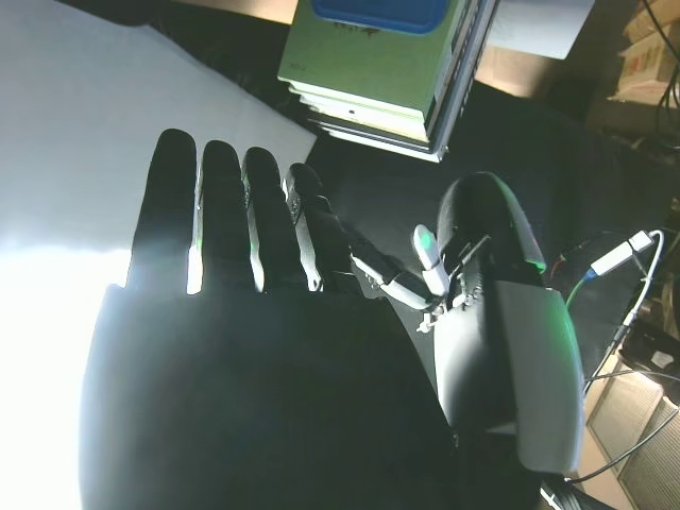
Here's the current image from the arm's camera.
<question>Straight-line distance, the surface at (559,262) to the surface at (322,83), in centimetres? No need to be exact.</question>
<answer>~72 centimetres.</answer>
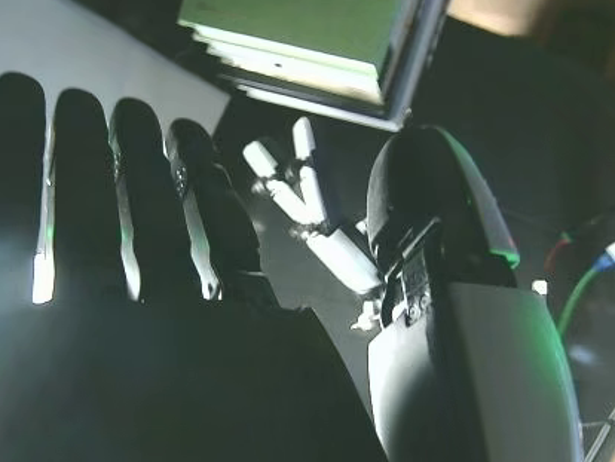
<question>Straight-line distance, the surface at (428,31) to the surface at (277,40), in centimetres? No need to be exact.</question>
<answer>~16 centimetres.</answer>
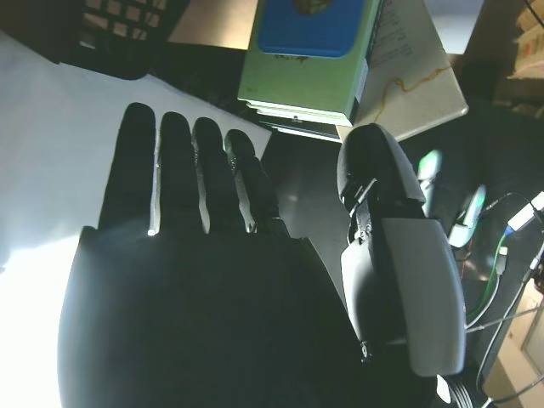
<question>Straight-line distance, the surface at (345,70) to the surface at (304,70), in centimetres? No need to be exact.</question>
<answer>~6 centimetres.</answer>
